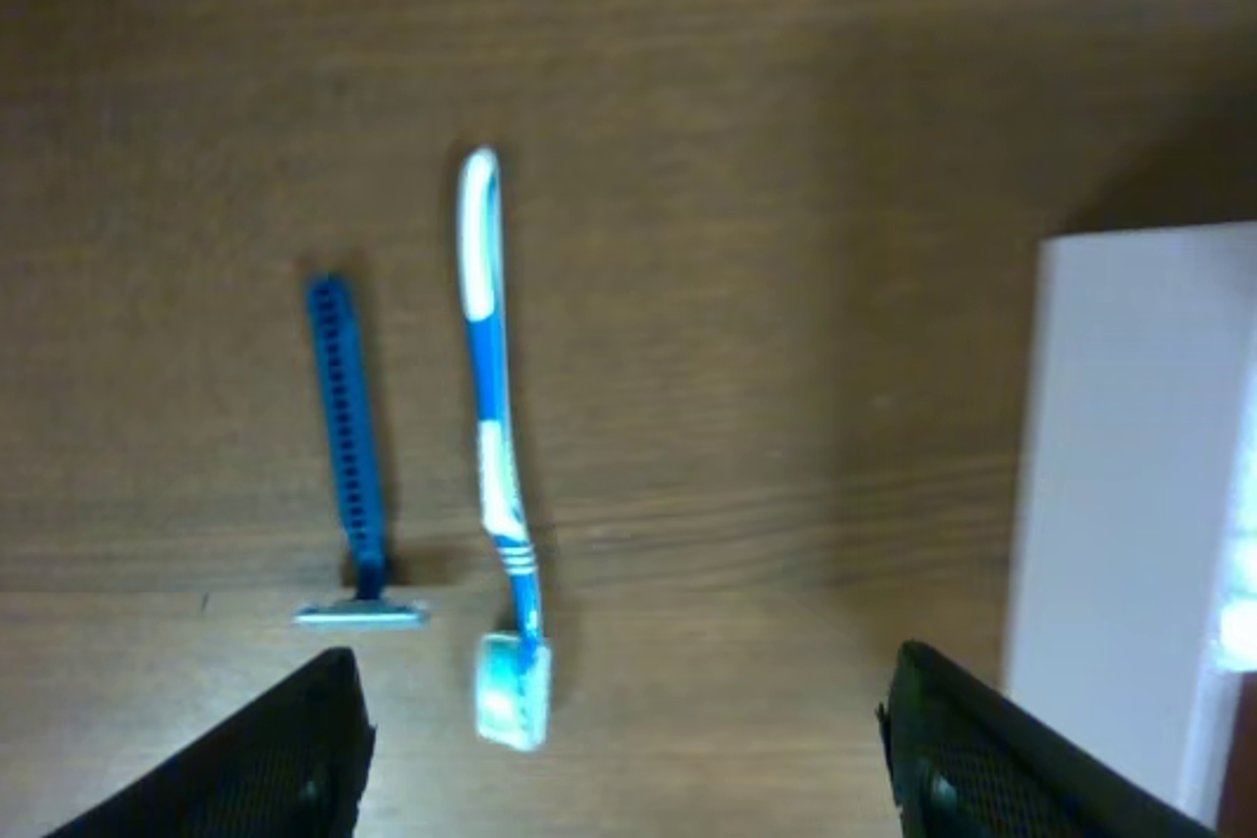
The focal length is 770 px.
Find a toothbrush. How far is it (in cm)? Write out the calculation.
Pixel: (513, 685)
Edge pixels: (494, 154), (516, 746)
Span in pixels = √((516 − 494)² + (746 − 154)²) = 592 px
Actual span ≈ 19.3 cm
Distance from the camera = focal length × actual span ÷ span in pixels = 770 × 19.3 ÷ 592 = 25.1 cm
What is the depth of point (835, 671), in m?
0.254
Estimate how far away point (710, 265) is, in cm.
23.2
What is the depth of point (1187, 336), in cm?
15.9
